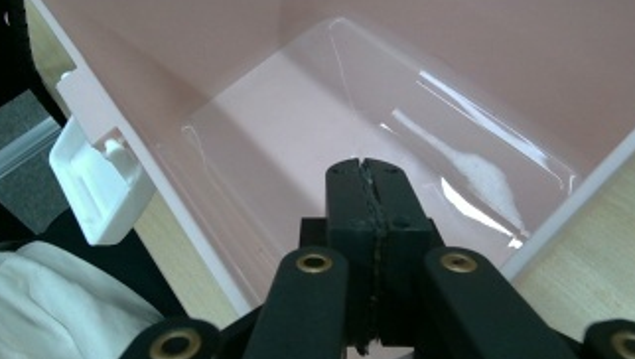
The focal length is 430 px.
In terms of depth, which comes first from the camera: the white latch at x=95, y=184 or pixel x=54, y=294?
The white latch at x=95, y=184.
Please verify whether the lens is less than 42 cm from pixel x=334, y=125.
Yes.
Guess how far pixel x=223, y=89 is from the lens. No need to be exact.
29 cm.
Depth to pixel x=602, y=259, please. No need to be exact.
19 cm.
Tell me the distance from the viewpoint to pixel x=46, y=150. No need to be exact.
113 cm.
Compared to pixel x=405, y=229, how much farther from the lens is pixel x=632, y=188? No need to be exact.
13 cm.
